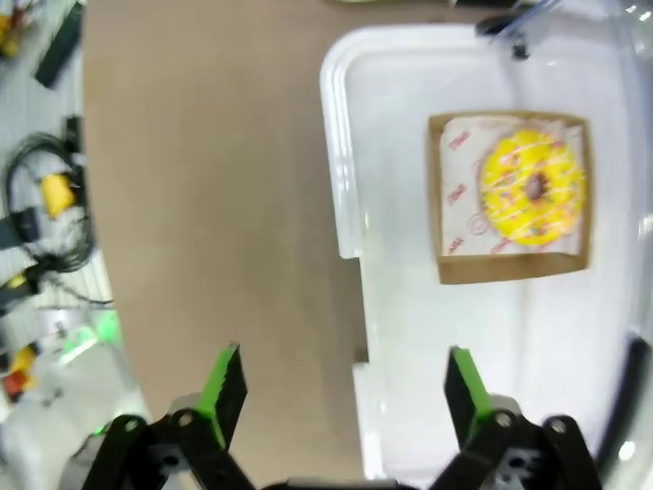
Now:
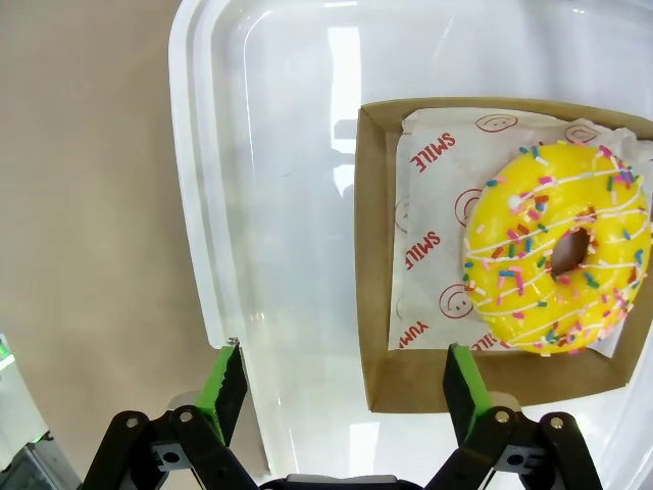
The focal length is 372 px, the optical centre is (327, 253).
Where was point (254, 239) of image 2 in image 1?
[363, 193]
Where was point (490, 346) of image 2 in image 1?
[499, 250]
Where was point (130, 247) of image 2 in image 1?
[267, 208]
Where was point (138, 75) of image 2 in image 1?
[278, 96]
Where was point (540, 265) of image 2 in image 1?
[520, 189]
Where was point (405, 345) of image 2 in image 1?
[452, 253]
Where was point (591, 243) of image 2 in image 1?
[546, 181]
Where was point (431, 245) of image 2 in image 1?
[461, 191]
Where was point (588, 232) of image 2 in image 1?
[543, 173]
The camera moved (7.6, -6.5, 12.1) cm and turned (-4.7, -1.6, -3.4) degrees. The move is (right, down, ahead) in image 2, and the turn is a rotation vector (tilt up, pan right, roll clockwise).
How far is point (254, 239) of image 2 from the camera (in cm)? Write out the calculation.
Same point in image 1: (363, 193)
Lens distortion: small
Corrected for the turn = (363, 193) rotated by (4.7, 1.6, 3.4) degrees = (379, 164)
Disparity in x = 379 − 254 = 125 px
Pixels from centre = 379 − 327 = 52 px
Depth = (focal length × move right − pixels from centre × move ahead) / disparity = (372 × 7.6 − 52 × 12.1) / 125 = (2827.2 − 629.2) / 125 = 2198 / 125 = 17.6 cm
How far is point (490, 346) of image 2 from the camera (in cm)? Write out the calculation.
Same point in image 1: (499, 250)
Lens distortion: too large to triangulate
Depth ≈ 17.4 cm
